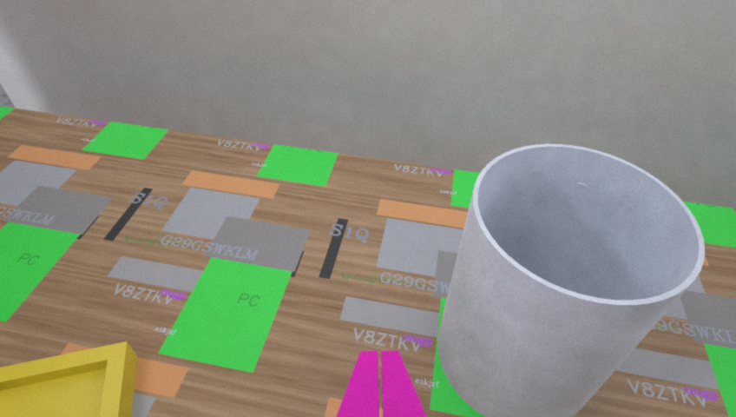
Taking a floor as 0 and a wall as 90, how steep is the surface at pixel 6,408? 0°.
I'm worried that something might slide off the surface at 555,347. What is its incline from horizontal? 90°.
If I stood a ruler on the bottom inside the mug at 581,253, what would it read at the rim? 4.4 in.
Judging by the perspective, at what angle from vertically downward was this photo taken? 44°.
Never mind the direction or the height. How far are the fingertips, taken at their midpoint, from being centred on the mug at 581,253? 4.3 in.
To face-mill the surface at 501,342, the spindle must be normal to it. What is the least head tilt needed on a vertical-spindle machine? 90°.
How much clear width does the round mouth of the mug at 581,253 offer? 3.3 in.
